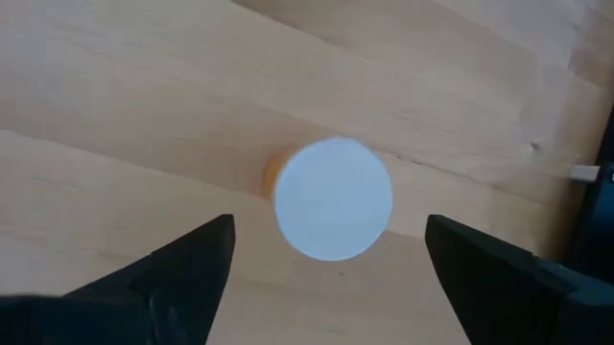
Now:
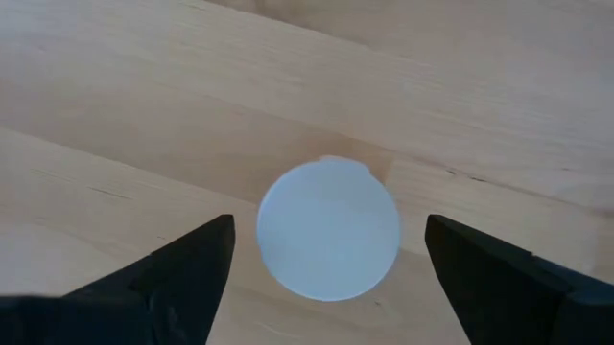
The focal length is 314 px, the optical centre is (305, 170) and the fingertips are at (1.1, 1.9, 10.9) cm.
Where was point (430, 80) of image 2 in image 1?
[380, 78]
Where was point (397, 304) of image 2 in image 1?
[360, 272]
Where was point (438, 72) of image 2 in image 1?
[386, 71]
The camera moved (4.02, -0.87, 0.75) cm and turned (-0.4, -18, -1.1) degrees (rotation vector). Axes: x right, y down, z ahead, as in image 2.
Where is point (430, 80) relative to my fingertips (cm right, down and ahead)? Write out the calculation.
Same point in image 1: (380, 78)
Lens distortion: small
Without the rotation = (380, 78) rotated by (0.4, 18, 1.1) degrees = (499, 65)
Disparity in x = 499 − 430 = 69 px
Pixels from centre = 499 − 305 = 194 px
Depth = (focal length × move right − pixels from centre × move ahead) ÷ disparity = (314 × 4.02 − 194 × 0.75) ÷ 69 = (1262.28 − 145.5) ÷ 69 = 1116.78 ÷ 69 = 16.2 cm
Right of the camera = (x − centre x) × depth ÷ focal length = (430 − 305) × 16.2 ÷ 314 = 6.4 cm
Down from the camera = (y − centre y) × depth ÷ focal length = (80 − 170) × 16.2 ÷ 314 = -4.6 cm
Offset = (right, down, depth) − fingertips = (6.4, -4.6, 16.2) − (1.1, 1.9, 10.9) = (5.3, -6.5, 5.3) cm
If I closed now, would that point be between the fingertips? no
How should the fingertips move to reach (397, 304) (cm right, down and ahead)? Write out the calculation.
Same point in image 1: (360, 272)
Lens distortion: small
Without the rotation = (360, 272) rotated by (0.4, 18, 1.1) degrees = (469, 283)
Disparity in x = 469 − 397 = 72 px
Pixels from centre = 469 − 305 = 164 px
Depth = (focal length × move right − pixels from centre × move ahead) ÷ disparity = (314 × 4.02 − 164 × 0.75) ÷ 72 = (1262.28 − 123) ÷ 72 = 1139.28 ÷ 72 = 15.8 cm
Right of the camera = (x − centre x) × depth ÷ focal length = (397 − 305) × 15.8 ÷ 314 = 4.6 cm
Down from the camera = (y − centre y) × depth ÷ focal length = (304 − 170) × 15.8 ÷ 314 = 6.7 cm
Offset = (right, down, depth) − fingertips = (4.6, 6.7, 15.8) − (1.1, 1.9, 10.9) = (3.5, 4.8, 4.9) cm
If I closed now, would that point be between the fingertips? no
